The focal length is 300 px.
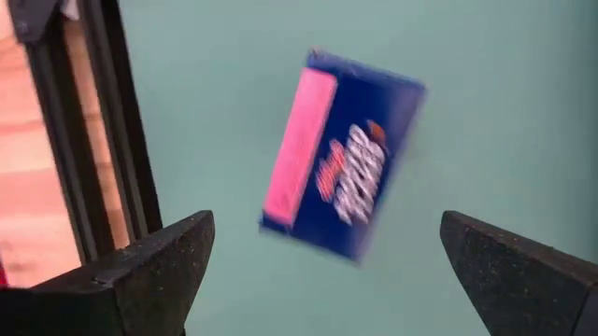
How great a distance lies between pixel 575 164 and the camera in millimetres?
206

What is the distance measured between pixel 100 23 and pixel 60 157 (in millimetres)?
116

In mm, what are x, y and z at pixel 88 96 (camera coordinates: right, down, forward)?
(-183, -64, 257)

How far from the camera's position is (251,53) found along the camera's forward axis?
0.749 ft

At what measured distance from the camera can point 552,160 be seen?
0.208 m

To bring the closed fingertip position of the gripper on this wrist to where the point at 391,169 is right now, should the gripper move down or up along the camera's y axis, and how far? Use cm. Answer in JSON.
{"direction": "up", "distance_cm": 2.0}

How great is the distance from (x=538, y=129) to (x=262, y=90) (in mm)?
198

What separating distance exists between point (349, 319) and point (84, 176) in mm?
261

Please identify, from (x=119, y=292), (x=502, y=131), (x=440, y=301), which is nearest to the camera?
(x=119, y=292)

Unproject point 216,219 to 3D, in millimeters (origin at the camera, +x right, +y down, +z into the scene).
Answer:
(-73, 42, 260)

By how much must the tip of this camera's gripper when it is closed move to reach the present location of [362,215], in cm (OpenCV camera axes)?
(1.2, -0.3, 0.2)

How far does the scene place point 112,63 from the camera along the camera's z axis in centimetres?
23.7

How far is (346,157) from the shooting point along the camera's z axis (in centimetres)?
11.0

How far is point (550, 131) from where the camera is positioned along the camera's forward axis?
205 mm

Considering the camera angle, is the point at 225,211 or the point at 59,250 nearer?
the point at 225,211

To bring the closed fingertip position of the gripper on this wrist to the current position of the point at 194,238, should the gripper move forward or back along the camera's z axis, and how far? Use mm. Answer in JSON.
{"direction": "back", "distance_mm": 19}

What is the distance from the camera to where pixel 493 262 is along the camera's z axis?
81mm

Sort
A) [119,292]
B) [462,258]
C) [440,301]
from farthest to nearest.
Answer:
[440,301]
[462,258]
[119,292]

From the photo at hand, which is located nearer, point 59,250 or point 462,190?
point 462,190

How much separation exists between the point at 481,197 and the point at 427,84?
0.092m

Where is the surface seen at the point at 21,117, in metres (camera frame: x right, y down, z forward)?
(-0.255, -0.049, 0.273)

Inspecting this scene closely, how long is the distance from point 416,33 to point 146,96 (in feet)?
0.705

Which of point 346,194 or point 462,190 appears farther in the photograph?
point 462,190

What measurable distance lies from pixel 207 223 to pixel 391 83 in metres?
0.078

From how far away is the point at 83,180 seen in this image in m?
0.260

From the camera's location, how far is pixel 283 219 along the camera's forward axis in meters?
0.117

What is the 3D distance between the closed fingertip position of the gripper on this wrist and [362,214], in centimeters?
1.3
